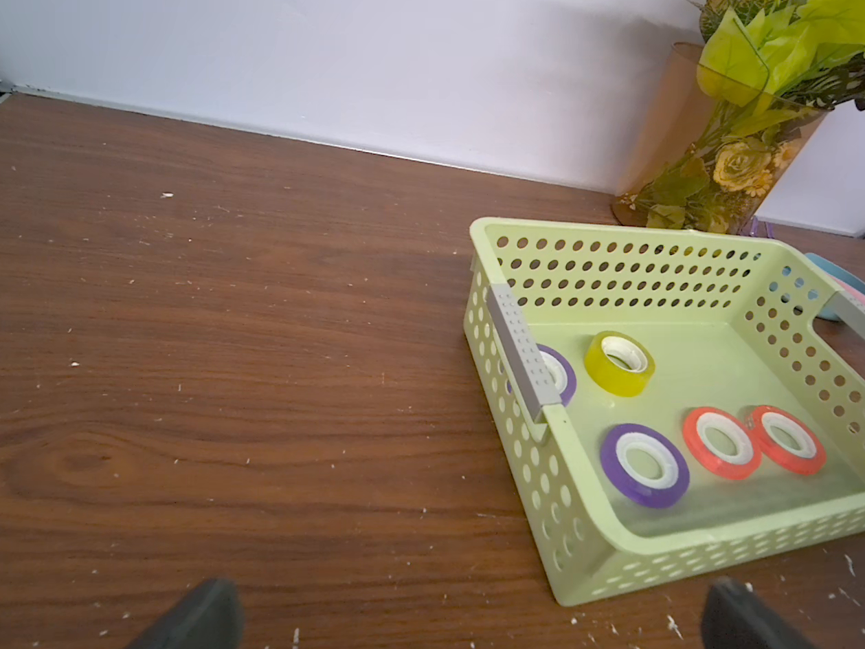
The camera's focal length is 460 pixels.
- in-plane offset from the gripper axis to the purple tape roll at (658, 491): 11 cm right, 12 cm down
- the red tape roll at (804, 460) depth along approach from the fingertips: 20 cm
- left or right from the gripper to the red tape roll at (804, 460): Right
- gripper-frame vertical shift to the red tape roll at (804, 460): 14 cm down
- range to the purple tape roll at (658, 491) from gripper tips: 22 cm
